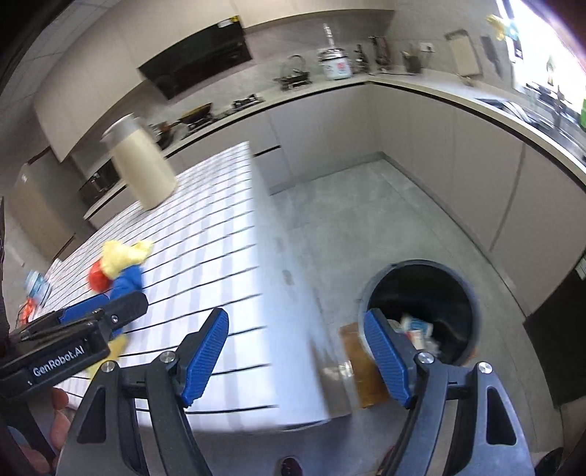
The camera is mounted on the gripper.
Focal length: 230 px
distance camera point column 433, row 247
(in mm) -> 1168 mm
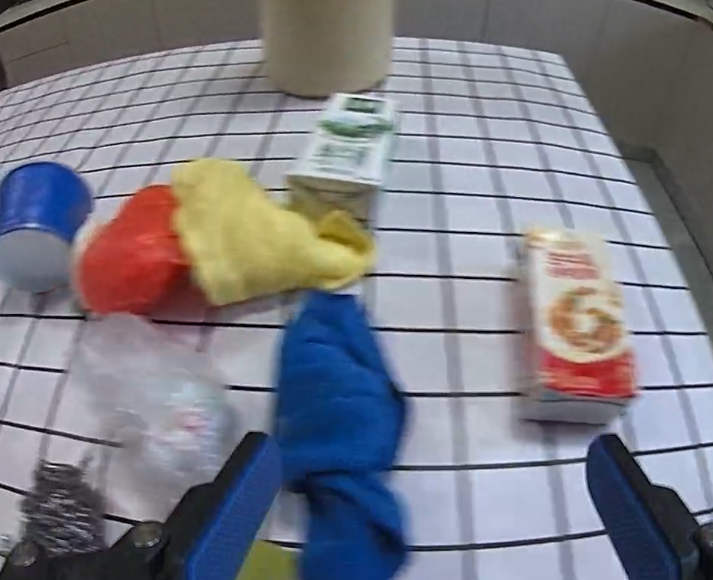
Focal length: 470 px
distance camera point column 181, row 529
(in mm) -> 78 mm
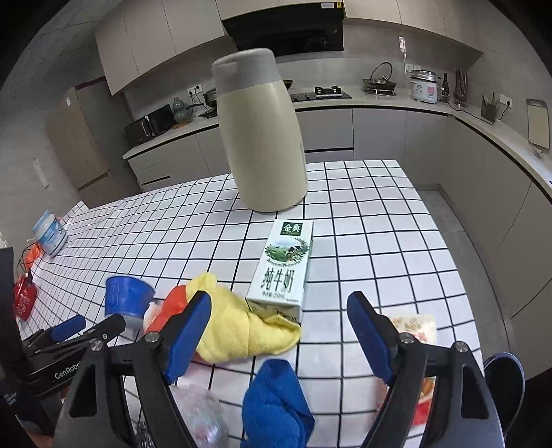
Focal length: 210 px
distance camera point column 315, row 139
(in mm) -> 1444 mm
